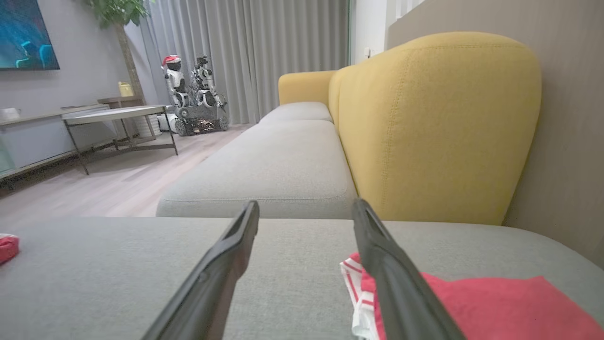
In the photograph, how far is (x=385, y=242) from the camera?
83mm

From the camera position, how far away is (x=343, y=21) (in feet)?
10.247

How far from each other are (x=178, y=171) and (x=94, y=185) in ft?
1.908

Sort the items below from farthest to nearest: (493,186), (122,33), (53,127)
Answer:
(122,33) > (53,127) > (493,186)

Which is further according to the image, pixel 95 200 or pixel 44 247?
pixel 95 200

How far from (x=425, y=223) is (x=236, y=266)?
0.419 meters

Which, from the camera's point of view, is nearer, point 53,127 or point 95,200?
point 95,200

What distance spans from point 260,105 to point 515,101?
3.591 m

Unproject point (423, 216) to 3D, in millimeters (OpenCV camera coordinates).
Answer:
(267, 59, 511)

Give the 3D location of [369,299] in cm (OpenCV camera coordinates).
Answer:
(6.6, 10.9, 22.9)

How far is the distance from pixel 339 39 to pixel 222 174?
333.7cm

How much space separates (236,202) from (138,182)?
1480 millimetres

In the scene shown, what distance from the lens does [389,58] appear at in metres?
0.493

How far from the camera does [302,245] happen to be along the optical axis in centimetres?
34.3

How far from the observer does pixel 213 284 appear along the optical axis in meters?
0.069

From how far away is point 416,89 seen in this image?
1.365ft

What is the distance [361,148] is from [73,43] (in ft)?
10.648

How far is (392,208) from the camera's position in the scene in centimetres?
51.9

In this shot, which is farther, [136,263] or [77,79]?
[77,79]

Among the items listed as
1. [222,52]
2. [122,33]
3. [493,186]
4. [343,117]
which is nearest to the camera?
[493,186]

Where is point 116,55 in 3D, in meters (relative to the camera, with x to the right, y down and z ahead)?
(-2.276, -1.643, 2.744)

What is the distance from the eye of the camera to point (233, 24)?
3208mm

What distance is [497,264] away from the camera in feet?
0.964
